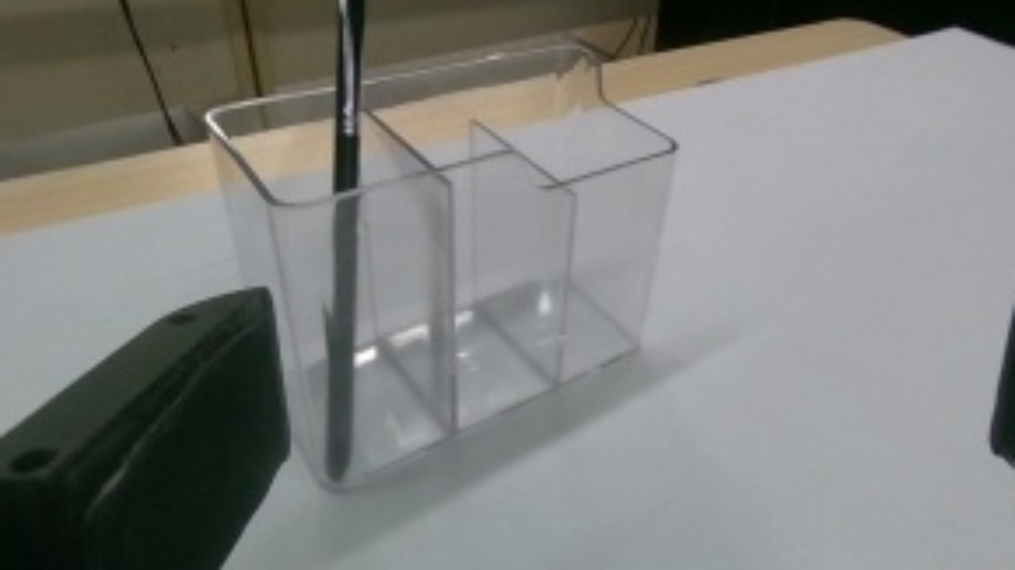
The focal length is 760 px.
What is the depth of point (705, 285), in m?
0.33
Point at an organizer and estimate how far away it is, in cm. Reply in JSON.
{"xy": [484, 253], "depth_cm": 21.0}
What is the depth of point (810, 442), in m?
0.26
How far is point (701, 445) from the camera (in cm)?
25.1
